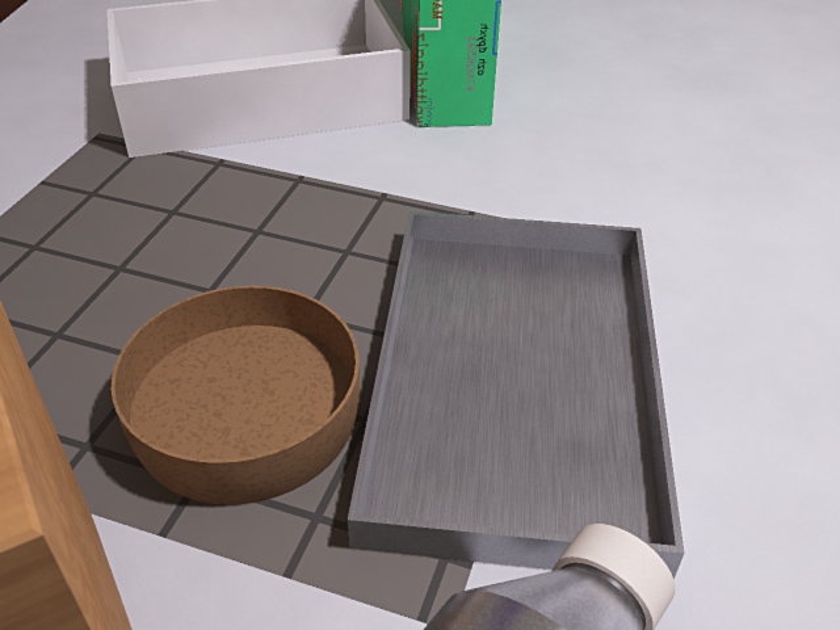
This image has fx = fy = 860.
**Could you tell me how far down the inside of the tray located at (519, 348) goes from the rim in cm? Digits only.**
1.4

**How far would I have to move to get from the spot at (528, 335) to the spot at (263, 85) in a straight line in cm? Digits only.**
19.7

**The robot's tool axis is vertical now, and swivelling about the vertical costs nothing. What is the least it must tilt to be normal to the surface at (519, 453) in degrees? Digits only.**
0

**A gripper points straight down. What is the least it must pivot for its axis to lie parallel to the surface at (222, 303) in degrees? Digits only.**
1

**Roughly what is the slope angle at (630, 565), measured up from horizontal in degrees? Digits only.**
13

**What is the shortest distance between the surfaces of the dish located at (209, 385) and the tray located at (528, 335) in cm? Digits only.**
0.5

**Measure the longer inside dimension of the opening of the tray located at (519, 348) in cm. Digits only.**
15.8

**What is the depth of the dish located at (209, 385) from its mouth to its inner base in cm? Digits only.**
1.9

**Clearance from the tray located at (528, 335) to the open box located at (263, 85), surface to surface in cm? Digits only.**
10.4

